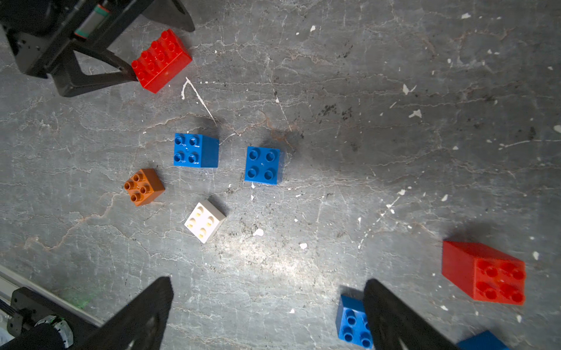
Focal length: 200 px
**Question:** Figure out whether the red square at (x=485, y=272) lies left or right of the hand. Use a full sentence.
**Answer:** Aligning the TCP with the red square at (x=485, y=272) requires a shift to the right.

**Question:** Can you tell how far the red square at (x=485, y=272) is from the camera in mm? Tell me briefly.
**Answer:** The red square at (x=485, y=272) sits 149mm from the camera.

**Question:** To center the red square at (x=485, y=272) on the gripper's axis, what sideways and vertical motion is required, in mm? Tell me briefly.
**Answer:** The gripper should go 163mm right and 41mm down.

